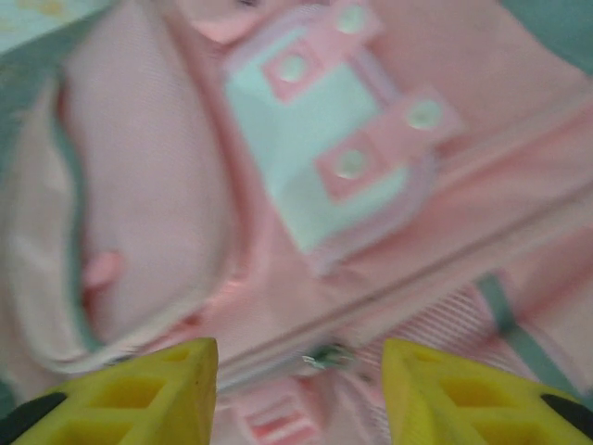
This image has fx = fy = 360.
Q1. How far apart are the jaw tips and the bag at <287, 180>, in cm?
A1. 7.9cm

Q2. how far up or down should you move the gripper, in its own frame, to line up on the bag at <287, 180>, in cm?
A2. up: 2.1cm

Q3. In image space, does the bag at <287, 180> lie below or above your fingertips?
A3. above

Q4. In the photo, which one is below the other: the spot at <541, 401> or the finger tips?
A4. the spot at <541, 401>

